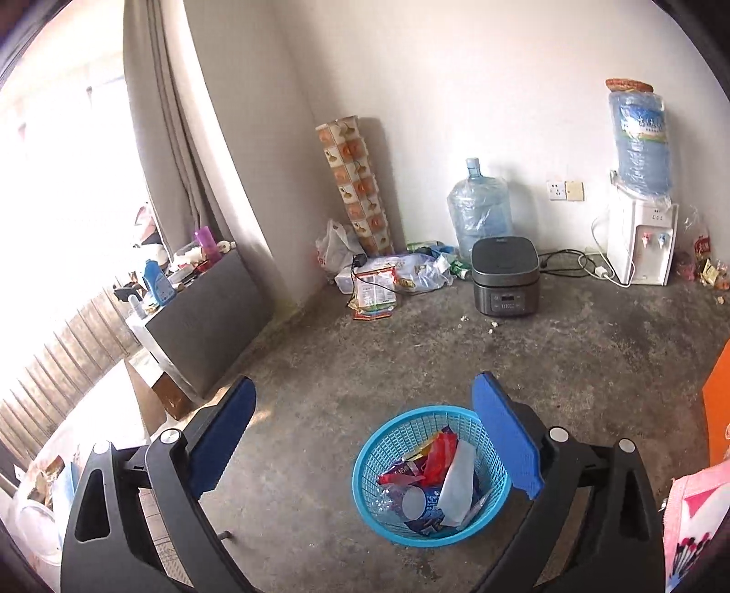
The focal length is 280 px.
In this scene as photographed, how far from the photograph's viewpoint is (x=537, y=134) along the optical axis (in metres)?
0.861

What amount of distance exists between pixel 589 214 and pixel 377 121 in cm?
111.6

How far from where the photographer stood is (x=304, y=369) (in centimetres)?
99.7

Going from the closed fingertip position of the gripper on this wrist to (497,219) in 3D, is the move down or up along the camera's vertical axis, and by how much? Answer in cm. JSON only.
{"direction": "up", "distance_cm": 36.9}

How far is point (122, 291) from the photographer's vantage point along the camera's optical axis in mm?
1303

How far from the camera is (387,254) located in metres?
1.453

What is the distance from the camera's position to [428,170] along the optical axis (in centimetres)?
123.7

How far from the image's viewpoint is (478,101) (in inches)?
35.83

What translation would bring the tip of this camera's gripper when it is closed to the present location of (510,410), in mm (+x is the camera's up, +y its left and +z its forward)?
(-1, -50, -47)

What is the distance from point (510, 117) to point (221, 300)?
4.892 feet

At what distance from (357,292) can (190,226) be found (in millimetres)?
958

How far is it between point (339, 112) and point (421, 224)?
0.766 meters

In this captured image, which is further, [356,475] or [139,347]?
[139,347]

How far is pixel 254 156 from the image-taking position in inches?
42.96

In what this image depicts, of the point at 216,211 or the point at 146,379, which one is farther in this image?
the point at 216,211

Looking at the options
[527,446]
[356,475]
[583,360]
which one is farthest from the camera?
[583,360]

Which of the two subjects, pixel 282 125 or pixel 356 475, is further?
pixel 282 125

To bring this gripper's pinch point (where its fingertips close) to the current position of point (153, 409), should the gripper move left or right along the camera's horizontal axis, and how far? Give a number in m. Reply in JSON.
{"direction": "left", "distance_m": 0.479}

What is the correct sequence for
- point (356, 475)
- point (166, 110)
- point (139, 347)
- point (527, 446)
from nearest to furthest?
point (527, 446), point (356, 475), point (166, 110), point (139, 347)

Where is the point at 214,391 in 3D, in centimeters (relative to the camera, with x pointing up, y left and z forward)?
(-38.3, 63.2, 103.7)

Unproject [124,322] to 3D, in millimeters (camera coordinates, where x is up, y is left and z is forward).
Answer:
(-171, 1960, 1685)

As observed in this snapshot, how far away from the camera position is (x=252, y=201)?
1121 mm

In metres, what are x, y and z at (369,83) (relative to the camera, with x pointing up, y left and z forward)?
(1.081, -0.035, 1.078)

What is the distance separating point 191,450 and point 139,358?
87.10 inches

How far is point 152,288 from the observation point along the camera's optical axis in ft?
2.776

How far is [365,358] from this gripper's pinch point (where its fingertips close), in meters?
0.838

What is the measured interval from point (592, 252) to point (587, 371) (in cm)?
75.6
